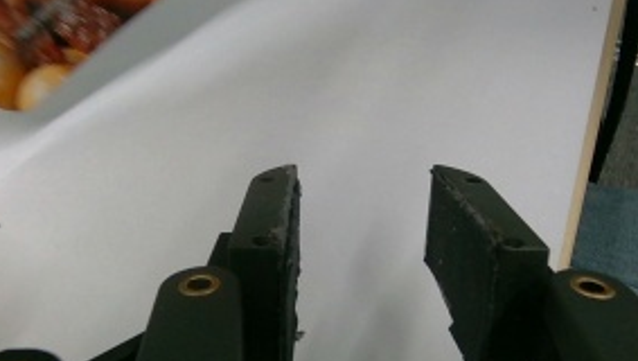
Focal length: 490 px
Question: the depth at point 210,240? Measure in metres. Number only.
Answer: 0.160

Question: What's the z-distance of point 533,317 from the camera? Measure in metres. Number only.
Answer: 0.074

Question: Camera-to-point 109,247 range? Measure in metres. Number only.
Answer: 0.160

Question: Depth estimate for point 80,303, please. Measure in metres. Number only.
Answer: 0.148

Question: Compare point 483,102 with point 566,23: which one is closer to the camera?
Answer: point 483,102

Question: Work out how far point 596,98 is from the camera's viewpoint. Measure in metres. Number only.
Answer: 0.197

